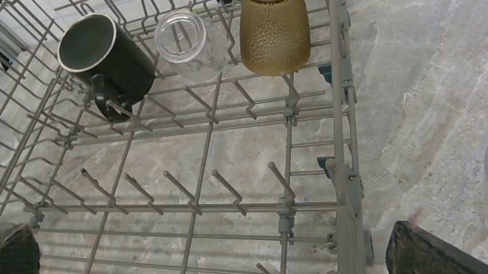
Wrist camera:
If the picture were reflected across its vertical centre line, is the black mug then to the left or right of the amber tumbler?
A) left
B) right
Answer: B) right
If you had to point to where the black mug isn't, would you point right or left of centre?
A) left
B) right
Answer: B) right
